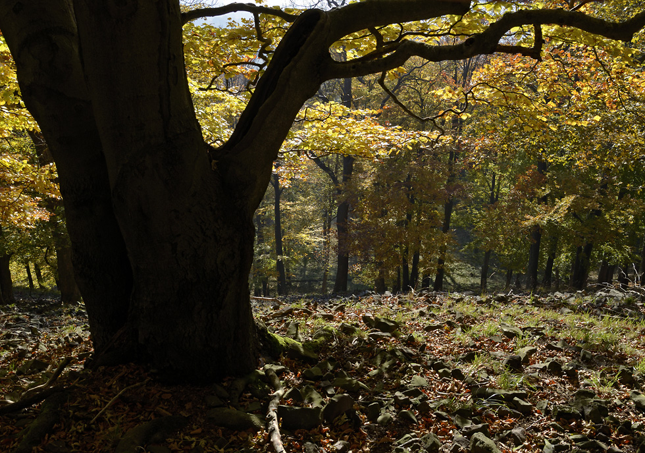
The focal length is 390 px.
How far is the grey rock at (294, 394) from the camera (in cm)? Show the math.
Opposite edges: (283, 397), (302, 397)
True span ~ 15.6 cm
Span in the image = 302 - 283 = 19 px
Depth = focal length * true span / span in the image = 390 * 15.6 / 19 = 320.2 cm
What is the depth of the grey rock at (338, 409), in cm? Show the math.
Opposite edges: (323, 417), (352, 398)
True span ~ 26.5 cm
Span in the image = sqrt((352 - 323)**2 + (417 - 398)**2) = 35 px
Depth = focal length * true span / span in the image = 390 * 26.5 / 35 = 295.3 cm
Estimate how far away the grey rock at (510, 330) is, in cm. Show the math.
Opposite edges: (499, 327), (522, 335)
True span ~ 27.6 cm
Span in the image = sqrt((522 - 499)**2 + (335 - 327)**2) = 24 px
Depth = focal length * true span / span in the image = 390 * 27.6 / 24 = 448.5 cm
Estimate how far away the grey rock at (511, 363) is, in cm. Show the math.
Opposite edges: (503, 362), (522, 362)
True span ~ 18.0 cm
Span in the image = 522 - 503 = 19 px
Depth = focal length * true span / span in the image = 390 * 18.0 / 19 = 369.5 cm
